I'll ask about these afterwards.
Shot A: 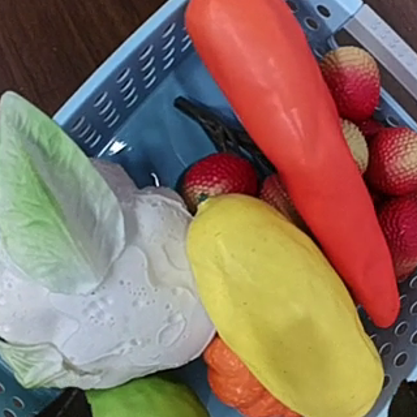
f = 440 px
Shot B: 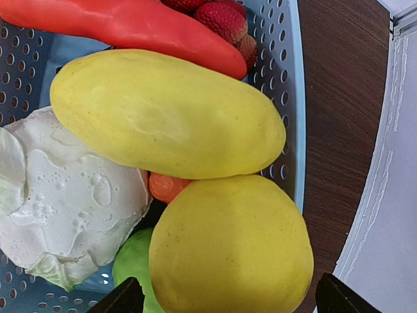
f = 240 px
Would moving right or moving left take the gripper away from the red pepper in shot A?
Left.
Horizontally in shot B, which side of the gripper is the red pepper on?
Left.
